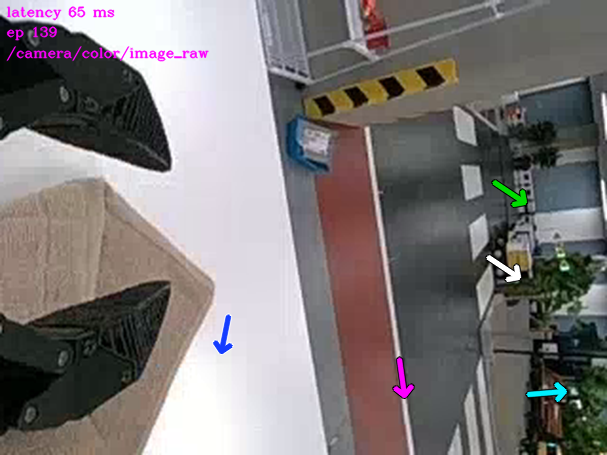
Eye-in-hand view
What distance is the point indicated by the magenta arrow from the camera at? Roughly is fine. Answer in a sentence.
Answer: From where the picture was taken, the point indicated by the magenta arrow is about 10 ft away.
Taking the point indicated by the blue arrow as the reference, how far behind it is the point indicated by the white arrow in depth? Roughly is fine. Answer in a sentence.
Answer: From the camera, the point indicated by the white arrow is more distant than the point indicated by the blue arrow by 25 ft.
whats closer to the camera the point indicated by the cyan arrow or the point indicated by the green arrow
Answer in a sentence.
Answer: Checking the point indicated by the cyan arrow against the point indicated by the green arrow, the one with less depth is the point indicated by the cyan arrow.
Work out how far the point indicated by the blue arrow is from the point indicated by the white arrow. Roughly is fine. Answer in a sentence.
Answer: The direct distance between the point indicated by the blue arrow and the point indicated by the white arrow works out to 29 ft.
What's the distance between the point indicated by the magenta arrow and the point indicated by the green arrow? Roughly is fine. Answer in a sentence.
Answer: From the point indicated by the magenta arrow to the point indicated by the green arrow it is 41 ft.
